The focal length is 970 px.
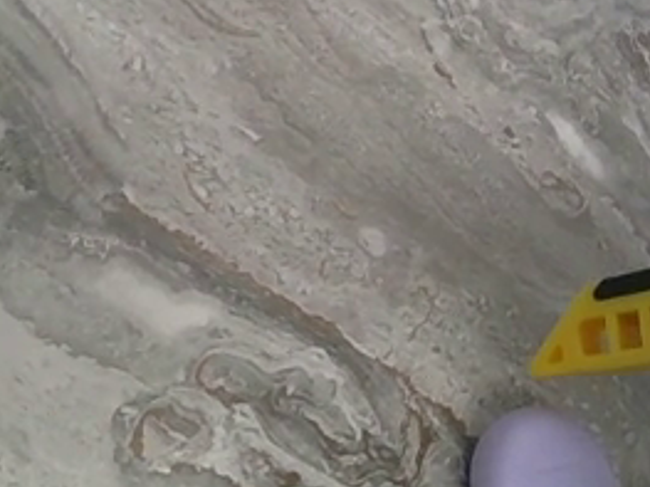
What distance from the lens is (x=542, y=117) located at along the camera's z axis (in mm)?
386

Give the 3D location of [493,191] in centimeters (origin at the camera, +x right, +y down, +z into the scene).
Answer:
(6.0, -1.9, 35.6)

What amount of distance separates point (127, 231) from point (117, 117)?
0.036 metres

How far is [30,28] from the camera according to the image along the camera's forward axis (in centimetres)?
28.0

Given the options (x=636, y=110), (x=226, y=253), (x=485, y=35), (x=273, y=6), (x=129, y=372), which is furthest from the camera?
(x=636, y=110)

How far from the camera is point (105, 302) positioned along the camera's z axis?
10.34 inches

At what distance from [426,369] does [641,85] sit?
0.189m

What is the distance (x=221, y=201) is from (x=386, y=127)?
2.98 inches

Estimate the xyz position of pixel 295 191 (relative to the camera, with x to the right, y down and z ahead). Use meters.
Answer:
(-0.010, -0.017, 0.310)

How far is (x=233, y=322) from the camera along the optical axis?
28.2 cm

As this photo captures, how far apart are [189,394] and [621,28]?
0.900ft

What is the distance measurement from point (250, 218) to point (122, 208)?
42 mm

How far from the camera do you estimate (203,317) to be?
0.277 metres

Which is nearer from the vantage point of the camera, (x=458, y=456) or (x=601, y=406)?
(x=458, y=456)

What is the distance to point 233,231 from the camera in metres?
0.293

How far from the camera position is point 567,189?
378 mm

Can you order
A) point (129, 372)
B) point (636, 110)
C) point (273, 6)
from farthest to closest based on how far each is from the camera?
1. point (636, 110)
2. point (273, 6)
3. point (129, 372)

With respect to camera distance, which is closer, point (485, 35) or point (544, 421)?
point (544, 421)

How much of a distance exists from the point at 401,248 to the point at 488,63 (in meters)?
0.099

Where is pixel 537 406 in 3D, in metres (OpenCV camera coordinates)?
(0.069, 0.053, 0.331)

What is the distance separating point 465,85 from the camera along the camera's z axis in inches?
14.57

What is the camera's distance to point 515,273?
348mm

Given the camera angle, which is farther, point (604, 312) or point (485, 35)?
point (485, 35)
